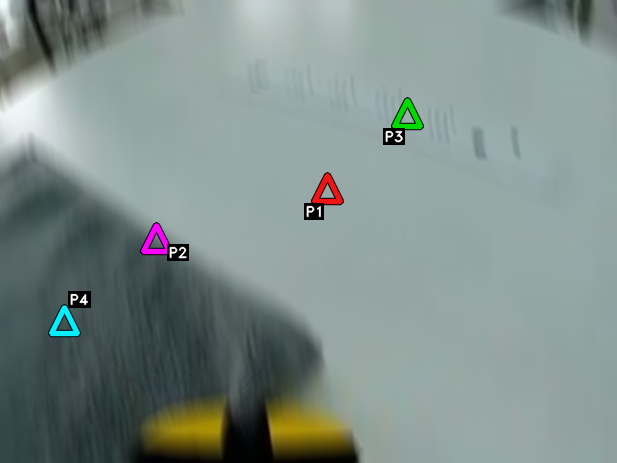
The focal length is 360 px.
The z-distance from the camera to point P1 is 0.208 m.
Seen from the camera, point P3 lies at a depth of 0.260 m.
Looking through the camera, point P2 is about 0.176 m away.
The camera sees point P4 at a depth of 0.148 m.
